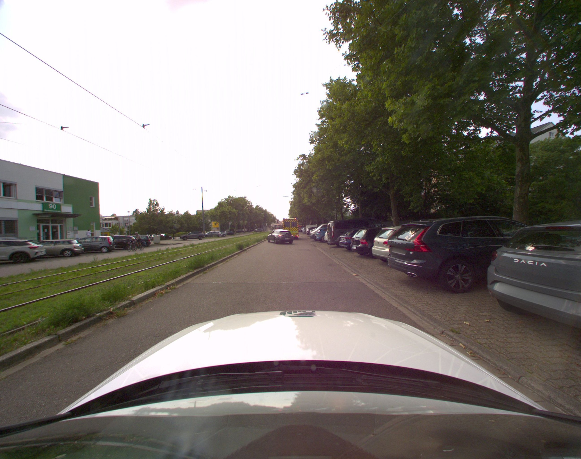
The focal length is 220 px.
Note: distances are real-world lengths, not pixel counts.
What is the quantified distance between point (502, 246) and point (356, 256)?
24.6 feet

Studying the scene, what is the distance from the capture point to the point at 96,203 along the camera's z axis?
32833 mm

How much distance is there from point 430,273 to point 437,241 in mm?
706

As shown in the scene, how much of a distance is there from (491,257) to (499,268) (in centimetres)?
20

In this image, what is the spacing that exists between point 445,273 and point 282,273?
474 cm

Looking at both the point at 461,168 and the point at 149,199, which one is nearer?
the point at 461,168

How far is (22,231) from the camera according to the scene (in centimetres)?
2359

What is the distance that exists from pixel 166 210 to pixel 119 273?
134 feet

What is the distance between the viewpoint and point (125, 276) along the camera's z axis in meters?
7.40

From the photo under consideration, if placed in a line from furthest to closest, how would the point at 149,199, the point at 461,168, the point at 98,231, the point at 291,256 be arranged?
the point at 149,199 > the point at 98,231 > the point at 461,168 > the point at 291,256

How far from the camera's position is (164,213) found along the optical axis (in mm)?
41856

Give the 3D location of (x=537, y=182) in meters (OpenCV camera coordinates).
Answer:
(26.89, -5.05, 24.11)

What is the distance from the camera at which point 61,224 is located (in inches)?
1096

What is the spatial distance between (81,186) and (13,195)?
645cm

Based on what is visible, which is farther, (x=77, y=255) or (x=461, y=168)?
(x=77, y=255)

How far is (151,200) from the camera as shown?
4286cm

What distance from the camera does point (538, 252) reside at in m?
2.81

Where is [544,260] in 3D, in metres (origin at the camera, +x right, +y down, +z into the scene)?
(3.11, 0.39, 2.70)

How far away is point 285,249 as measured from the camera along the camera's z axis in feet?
53.4

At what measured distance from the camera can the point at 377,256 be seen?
8.47 metres

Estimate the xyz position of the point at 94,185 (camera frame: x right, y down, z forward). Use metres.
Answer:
(-29.90, -6.26, 32.48)

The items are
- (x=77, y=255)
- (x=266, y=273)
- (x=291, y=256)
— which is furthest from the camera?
(x=77, y=255)

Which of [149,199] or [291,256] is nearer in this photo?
[291,256]
